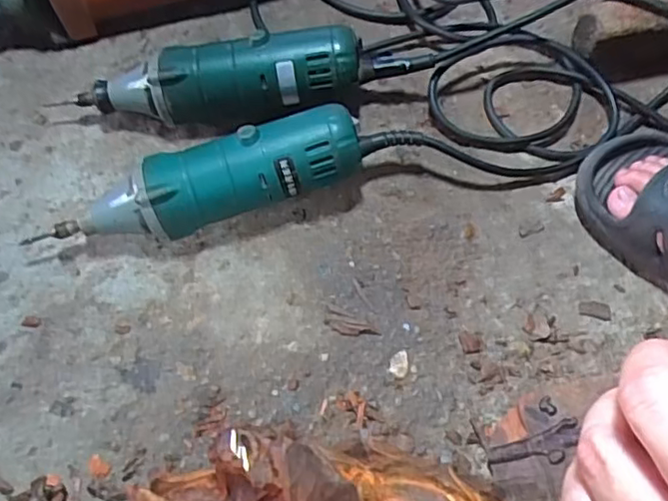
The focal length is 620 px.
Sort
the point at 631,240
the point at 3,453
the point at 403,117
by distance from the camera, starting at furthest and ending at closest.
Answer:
1. the point at 403,117
2. the point at 631,240
3. the point at 3,453

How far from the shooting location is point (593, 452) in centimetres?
16.6

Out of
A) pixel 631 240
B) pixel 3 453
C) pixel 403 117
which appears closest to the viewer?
pixel 3 453

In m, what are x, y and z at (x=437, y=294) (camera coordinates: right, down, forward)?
(0.070, 0.030, 0.421)

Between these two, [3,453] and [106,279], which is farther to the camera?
[106,279]

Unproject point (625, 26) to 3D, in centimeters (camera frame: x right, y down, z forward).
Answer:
(21.2, -16.3, 45.2)

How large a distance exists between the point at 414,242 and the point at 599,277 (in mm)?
132

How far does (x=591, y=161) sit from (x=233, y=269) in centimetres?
26.6

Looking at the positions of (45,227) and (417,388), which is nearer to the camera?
(417,388)

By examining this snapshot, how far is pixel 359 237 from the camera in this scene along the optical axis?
17.15 inches

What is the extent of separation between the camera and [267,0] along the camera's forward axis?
20.67 inches

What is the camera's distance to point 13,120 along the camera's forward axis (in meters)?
0.482

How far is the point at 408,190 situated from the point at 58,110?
0.277 metres

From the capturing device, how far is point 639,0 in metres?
0.448

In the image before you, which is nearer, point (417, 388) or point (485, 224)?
point (417, 388)

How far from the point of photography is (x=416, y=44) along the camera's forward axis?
50.9cm

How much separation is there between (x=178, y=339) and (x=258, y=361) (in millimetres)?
55

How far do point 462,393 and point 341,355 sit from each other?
0.080 meters

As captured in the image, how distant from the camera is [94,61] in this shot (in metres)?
0.504

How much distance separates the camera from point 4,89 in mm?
495

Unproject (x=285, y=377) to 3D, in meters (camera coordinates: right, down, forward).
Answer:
(-0.031, 0.082, 0.397)

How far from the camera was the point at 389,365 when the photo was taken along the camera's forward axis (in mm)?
397

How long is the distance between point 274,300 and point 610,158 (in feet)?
0.854
